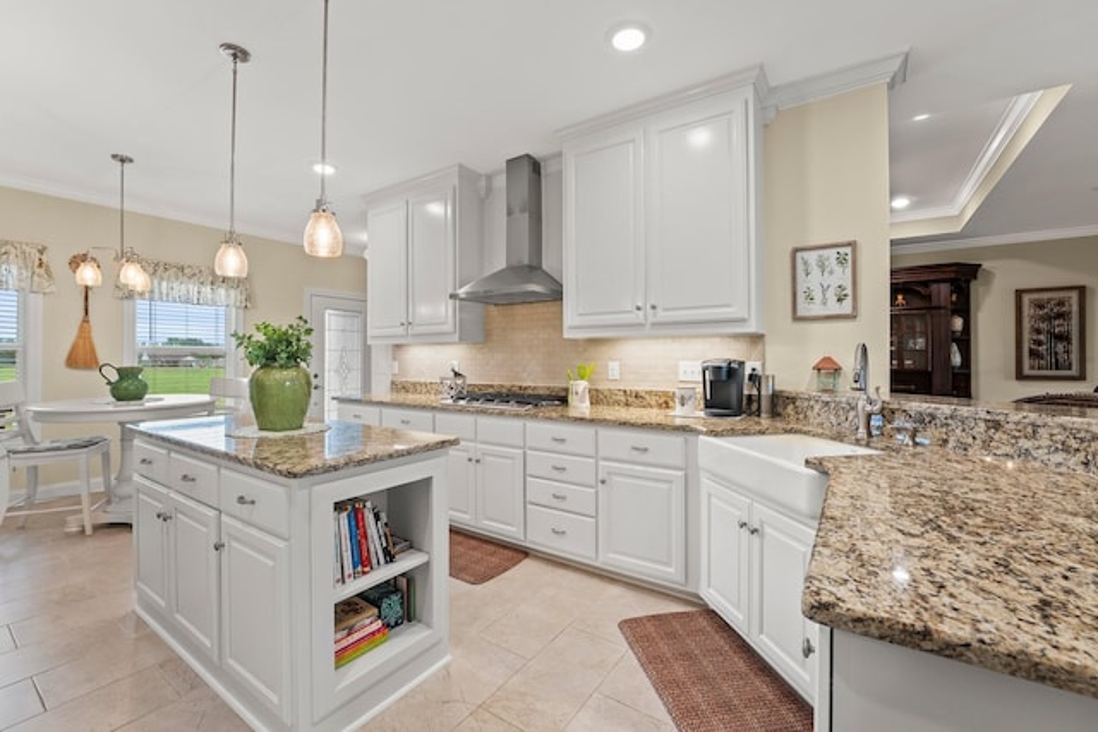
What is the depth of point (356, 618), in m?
1.728
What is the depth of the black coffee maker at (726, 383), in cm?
258.6
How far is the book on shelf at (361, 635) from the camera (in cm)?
168.1
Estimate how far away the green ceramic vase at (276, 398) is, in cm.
198.7
